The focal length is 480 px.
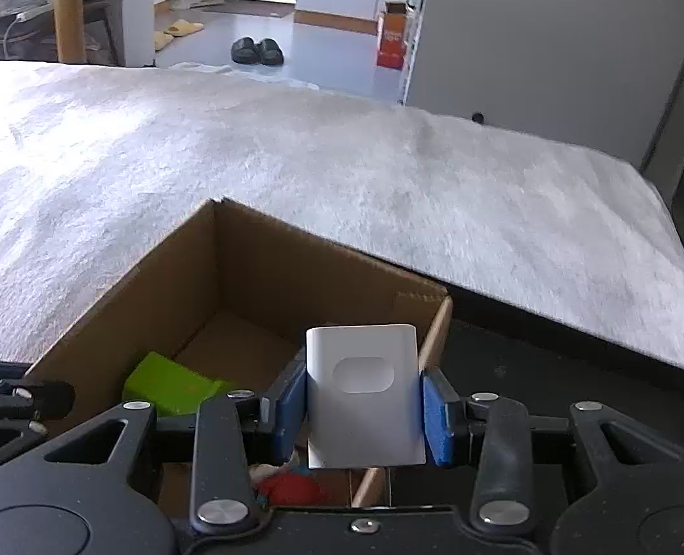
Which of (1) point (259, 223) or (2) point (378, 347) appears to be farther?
(1) point (259, 223)

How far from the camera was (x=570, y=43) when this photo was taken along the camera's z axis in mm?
1246

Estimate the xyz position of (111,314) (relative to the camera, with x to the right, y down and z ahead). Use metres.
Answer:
(-0.112, 0.019, 0.213)

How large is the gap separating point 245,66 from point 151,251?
1872 mm

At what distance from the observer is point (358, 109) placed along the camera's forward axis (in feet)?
2.06

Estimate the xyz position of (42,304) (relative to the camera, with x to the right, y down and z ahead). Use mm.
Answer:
(-227, 23, 311)

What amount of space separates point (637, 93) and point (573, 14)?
0.35 meters

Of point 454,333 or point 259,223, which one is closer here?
point 259,223

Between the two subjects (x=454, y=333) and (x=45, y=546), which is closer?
(x=45, y=546)

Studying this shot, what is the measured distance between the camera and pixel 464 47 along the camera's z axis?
4.426 feet

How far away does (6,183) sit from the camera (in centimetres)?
42.6

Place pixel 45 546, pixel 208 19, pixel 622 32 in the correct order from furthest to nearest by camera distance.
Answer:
pixel 208 19
pixel 622 32
pixel 45 546

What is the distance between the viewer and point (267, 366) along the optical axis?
296 mm

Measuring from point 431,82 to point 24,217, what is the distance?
1.36 metres

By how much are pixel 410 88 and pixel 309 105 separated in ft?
3.22

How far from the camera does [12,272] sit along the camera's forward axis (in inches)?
13.03

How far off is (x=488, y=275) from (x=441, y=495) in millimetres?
213

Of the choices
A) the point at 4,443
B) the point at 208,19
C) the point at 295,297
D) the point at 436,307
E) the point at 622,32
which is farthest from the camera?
the point at 208,19

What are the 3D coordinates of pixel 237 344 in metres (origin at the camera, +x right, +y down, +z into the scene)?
(-0.069, 0.044, 0.306)

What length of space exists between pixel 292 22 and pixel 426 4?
4.672ft

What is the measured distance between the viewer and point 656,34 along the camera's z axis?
1.12m

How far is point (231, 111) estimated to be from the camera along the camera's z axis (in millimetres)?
593

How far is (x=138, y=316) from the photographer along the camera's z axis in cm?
23.7
